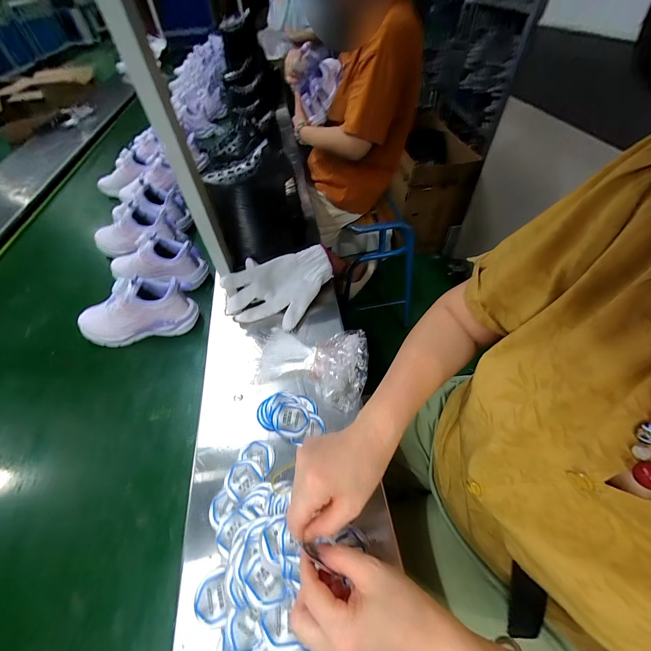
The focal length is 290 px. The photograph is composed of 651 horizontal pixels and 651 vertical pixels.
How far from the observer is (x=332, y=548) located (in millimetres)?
260

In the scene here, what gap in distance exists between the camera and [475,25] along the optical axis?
4.368ft

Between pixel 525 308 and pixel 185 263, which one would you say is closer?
pixel 525 308

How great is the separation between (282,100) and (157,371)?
7.010 feet

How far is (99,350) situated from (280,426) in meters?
0.39

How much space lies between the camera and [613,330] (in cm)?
19.8

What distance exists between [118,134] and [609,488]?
1.59 metres

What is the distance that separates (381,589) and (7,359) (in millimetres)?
689

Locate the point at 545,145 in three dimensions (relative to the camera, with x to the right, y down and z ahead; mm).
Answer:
(827, -676, 1088)

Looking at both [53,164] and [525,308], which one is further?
[53,164]

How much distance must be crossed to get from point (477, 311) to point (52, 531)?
1.866 feet

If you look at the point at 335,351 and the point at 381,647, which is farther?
the point at 335,351

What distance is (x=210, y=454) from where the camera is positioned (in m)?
0.39

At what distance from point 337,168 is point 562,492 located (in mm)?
918

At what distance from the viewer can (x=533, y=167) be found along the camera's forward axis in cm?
115.0

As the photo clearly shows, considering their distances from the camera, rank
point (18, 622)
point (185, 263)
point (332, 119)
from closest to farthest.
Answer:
point (18, 622) < point (185, 263) < point (332, 119)

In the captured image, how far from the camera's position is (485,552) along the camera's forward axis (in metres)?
0.36

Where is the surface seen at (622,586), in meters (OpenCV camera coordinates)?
(0.185, 0.163, 0.180)

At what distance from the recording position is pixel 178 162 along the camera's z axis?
35.9cm

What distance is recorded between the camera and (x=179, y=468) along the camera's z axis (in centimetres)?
39.6

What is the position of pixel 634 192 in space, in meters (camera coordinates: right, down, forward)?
(0.196, -0.084, 0.183)

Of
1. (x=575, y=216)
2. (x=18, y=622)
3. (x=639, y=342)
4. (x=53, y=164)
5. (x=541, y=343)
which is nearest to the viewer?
(x=639, y=342)

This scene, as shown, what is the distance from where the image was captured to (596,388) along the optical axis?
0.20 m
